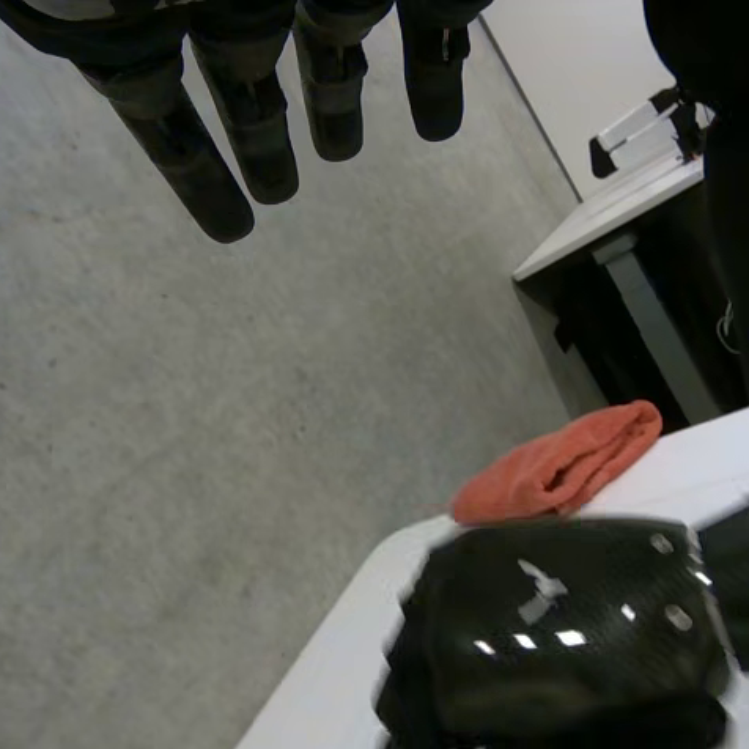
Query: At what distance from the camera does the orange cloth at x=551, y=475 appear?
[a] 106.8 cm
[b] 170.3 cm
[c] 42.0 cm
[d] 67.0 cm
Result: [d] 67.0 cm
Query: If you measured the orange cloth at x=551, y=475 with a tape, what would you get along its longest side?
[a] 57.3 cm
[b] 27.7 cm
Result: [b] 27.7 cm
